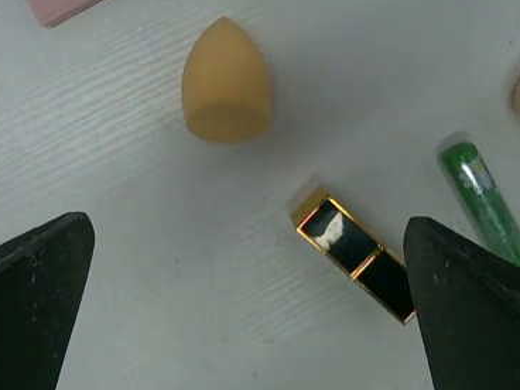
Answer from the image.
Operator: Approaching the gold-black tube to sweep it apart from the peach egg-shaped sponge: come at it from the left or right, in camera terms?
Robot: Left.
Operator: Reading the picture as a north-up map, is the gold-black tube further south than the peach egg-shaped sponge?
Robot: Yes.
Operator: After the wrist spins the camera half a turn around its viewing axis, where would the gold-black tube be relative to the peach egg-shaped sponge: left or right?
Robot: Left.
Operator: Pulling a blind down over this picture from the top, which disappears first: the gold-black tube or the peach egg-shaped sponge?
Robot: The peach egg-shaped sponge.
